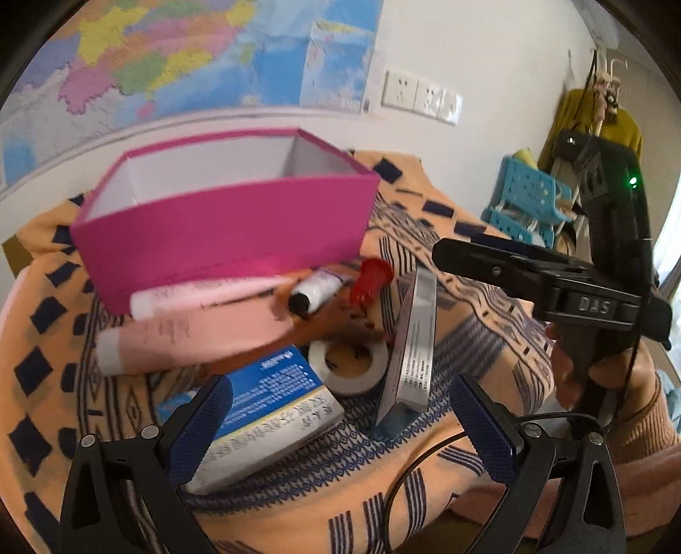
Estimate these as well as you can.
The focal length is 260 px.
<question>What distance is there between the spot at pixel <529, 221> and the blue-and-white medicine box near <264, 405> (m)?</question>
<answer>0.980</answer>
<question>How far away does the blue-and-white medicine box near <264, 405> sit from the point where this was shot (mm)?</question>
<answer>144</answer>
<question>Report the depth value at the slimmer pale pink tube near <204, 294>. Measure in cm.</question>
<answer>19.6</answer>
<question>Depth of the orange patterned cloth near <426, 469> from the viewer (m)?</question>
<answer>0.147</answer>
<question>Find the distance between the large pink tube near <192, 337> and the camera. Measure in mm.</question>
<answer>170</answer>
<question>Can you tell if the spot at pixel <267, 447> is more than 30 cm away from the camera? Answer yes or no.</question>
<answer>No.</answer>
